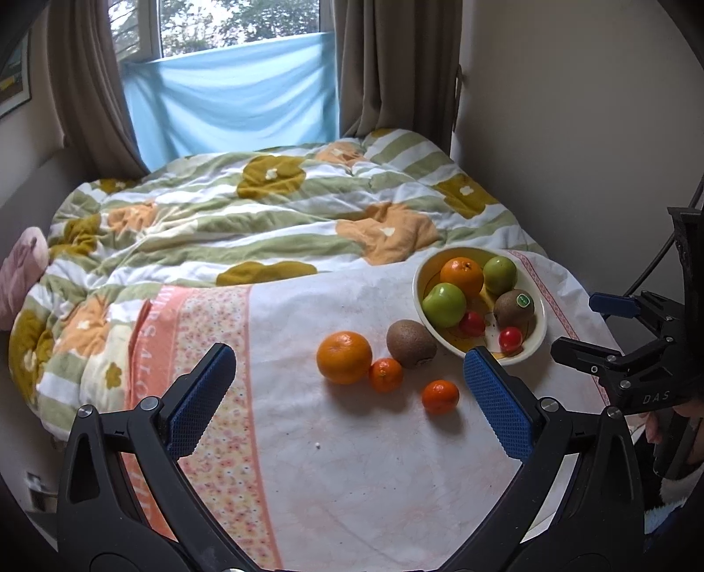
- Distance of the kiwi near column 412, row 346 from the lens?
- The distance from the camera to the kiwi near column 412, row 346 is 27.1 centimetres.
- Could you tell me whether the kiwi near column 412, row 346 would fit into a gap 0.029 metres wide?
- No
